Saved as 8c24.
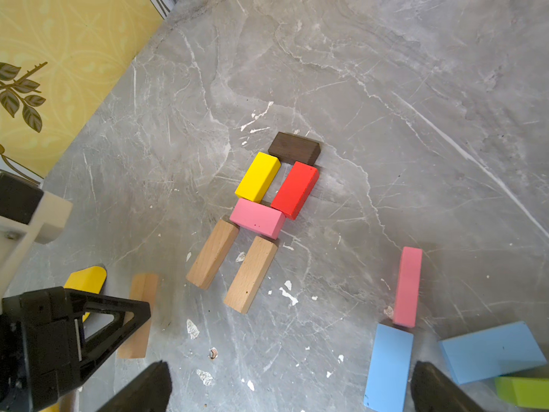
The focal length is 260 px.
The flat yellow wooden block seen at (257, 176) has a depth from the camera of 311 mm.
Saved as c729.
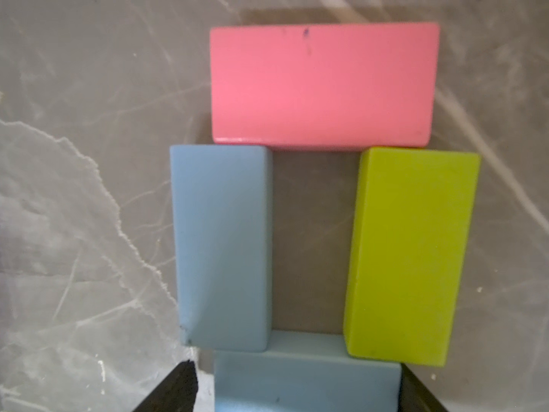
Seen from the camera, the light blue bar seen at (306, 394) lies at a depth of 86 mm.
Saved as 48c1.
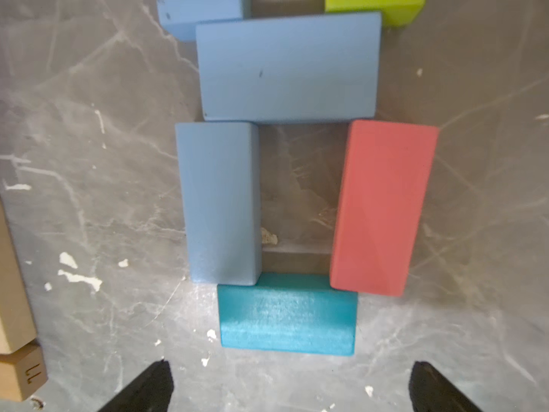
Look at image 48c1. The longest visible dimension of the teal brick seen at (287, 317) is 59 mm.
